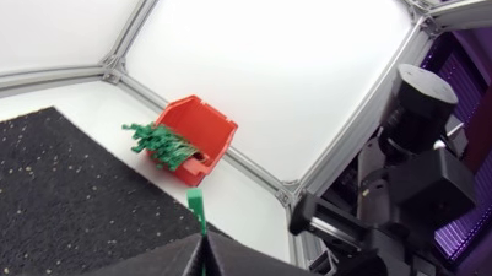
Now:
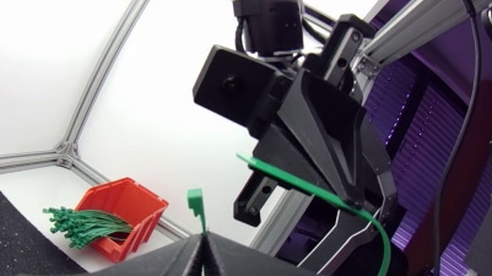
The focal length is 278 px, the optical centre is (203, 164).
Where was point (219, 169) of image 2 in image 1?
[282, 96]
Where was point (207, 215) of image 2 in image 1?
[266, 141]
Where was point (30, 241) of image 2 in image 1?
[103, 164]
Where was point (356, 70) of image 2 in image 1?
[419, 27]
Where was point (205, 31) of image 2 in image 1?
out of view
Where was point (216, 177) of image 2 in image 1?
[279, 103]
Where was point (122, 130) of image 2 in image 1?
[180, 46]
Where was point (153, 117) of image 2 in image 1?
[218, 35]
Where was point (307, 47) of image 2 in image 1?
out of view
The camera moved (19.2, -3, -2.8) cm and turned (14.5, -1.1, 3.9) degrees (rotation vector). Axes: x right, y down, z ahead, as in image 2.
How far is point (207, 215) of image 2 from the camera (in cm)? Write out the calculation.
Match in image 1: (266, 141)
Lens distortion: small
With the camera's turn undone = (266, 141) rotated by (-14.5, 1.1, -3.9) degrees = (273, 207)
Shift in x = 273 - 207 = 66 px
Pixels from centre = 273 - 203 = 70 px
Depth = (focal length * move right - pixels from centre * move ahead) / shift = (278 * 19.2 - 70 * (-2.8)) / 66 = (5337.6 - (-196)) / 66 = 5533.6 / 66 = 83.8 cm
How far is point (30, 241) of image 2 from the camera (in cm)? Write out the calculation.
Match in image 1: (103, 164)
Lens distortion: too large to triangulate
Depth by eye ~ 46.6 cm
